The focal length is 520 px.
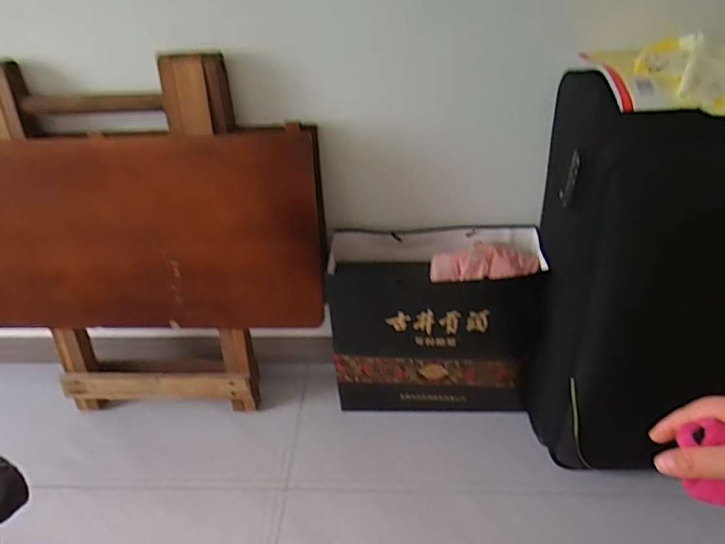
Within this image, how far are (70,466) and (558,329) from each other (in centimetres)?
92.0

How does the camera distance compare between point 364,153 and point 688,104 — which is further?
point 364,153

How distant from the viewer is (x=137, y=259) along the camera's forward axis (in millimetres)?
907

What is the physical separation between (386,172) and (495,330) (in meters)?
0.383

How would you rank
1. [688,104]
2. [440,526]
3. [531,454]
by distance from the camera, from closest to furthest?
1. [688,104]
2. [440,526]
3. [531,454]

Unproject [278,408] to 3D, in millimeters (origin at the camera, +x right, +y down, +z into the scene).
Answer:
(-174, 283, 1081)

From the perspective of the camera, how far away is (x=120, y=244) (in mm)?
897

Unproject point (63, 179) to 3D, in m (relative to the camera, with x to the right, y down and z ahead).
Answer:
(-0.490, -0.152, 0.853)

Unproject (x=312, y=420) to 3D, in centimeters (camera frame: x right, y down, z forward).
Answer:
(-10.1, 29.9, 104.8)

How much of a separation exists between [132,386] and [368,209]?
0.594 meters

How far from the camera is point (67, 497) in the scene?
937 mm

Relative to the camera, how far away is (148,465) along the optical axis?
984 millimetres

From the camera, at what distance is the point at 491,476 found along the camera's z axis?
0.901m

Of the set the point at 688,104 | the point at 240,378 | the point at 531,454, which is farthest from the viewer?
the point at 240,378

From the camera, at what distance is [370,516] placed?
0.849 meters

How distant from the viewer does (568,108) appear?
2.510 feet

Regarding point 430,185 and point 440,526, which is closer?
point 440,526

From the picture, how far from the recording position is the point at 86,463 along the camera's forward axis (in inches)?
39.13

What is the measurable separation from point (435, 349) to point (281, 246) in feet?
1.085

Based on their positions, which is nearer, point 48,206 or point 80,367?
point 48,206

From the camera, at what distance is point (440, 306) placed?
2.871 ft

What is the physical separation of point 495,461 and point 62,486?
31.02 inches

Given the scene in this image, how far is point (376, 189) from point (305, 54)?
13.85 inches
